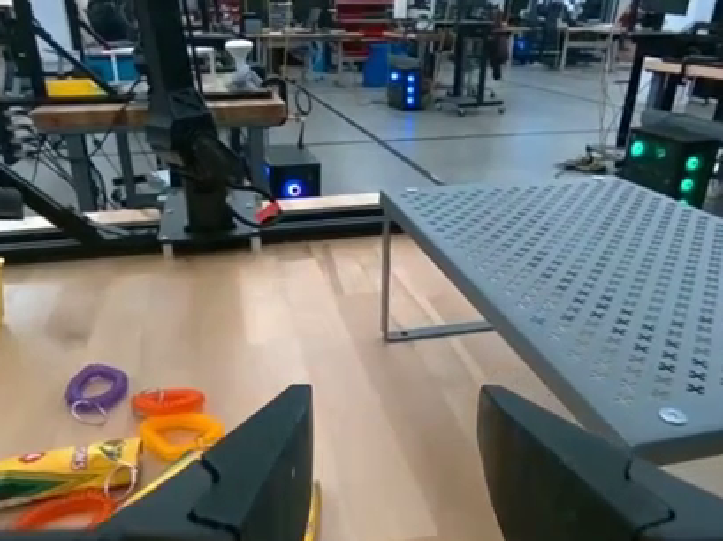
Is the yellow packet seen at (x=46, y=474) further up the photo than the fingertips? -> no
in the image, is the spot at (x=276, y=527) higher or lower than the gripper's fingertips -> lower
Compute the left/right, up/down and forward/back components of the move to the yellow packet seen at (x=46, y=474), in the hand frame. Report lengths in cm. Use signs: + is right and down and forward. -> [-19.3, 15.6, 19.1]
